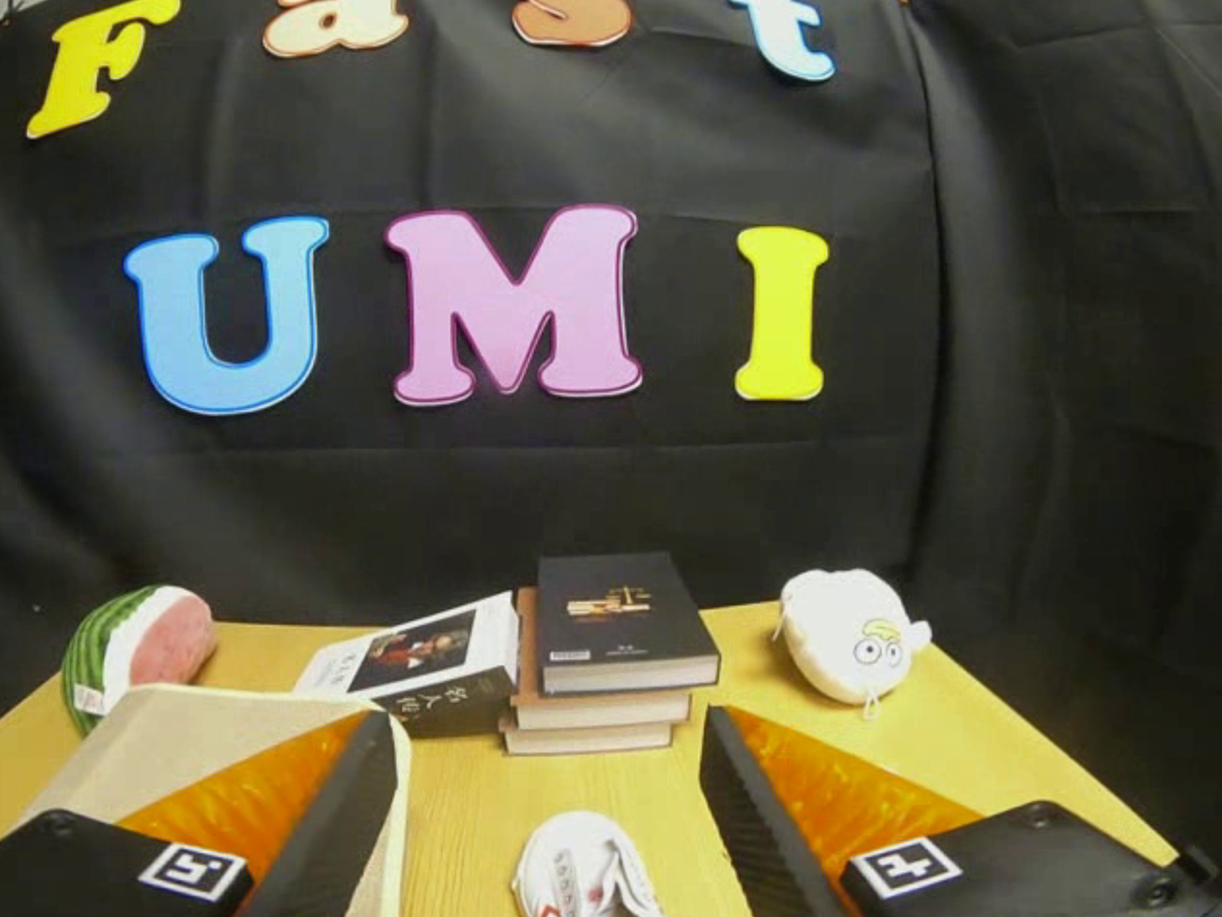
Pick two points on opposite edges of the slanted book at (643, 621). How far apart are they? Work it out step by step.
Physical size ≈ 16.6 cm
Edges: (539, 627), (701, 619)
Apparent size = sqrt((701 - 539)^2 + (627 - 619)^2) = 162 px
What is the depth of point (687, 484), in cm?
98.7
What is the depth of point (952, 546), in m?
1.05
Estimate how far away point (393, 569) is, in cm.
93.7
